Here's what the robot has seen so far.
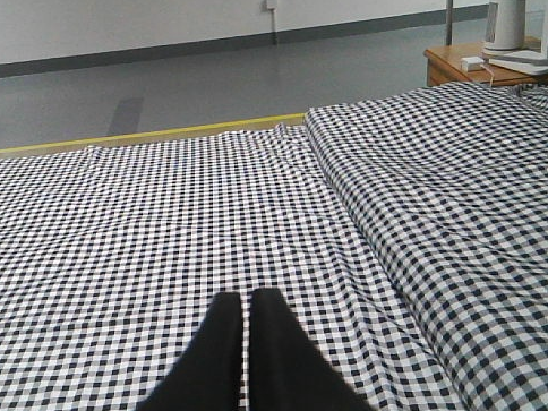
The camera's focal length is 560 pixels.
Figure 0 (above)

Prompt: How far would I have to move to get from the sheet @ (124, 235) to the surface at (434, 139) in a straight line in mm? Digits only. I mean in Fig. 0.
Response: 668

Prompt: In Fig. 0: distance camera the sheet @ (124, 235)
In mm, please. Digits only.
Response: 1056

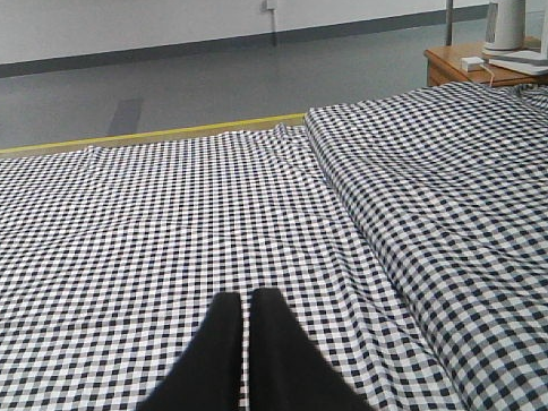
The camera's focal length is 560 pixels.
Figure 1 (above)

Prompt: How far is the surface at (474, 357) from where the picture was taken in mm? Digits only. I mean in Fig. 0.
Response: 648

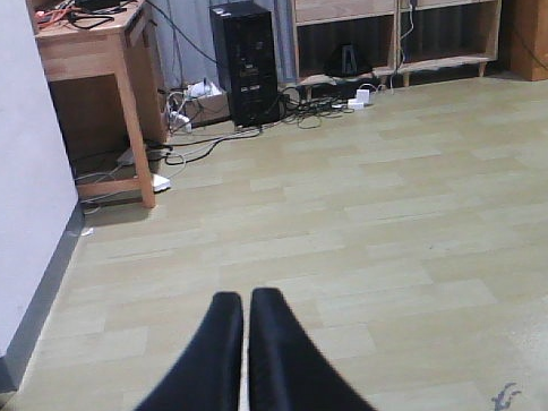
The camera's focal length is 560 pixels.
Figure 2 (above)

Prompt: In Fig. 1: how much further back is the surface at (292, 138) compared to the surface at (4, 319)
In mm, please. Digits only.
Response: 640

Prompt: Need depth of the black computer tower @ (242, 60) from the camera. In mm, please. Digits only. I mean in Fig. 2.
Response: 2853

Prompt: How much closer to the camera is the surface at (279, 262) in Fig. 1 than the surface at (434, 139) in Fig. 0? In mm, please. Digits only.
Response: 281

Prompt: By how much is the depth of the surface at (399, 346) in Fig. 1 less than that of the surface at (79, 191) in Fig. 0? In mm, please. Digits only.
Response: 531

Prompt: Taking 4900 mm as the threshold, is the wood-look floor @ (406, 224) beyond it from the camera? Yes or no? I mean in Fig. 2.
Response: no

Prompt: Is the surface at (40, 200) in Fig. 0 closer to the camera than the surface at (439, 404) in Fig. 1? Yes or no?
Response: no

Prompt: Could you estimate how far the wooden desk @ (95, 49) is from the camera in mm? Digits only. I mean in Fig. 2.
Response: 1960

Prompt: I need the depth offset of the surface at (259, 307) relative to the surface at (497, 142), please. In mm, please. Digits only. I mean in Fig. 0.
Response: -1025

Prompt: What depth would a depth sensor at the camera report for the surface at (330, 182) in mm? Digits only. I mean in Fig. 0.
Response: 1196

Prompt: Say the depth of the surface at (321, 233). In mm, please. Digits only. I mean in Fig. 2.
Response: 1954

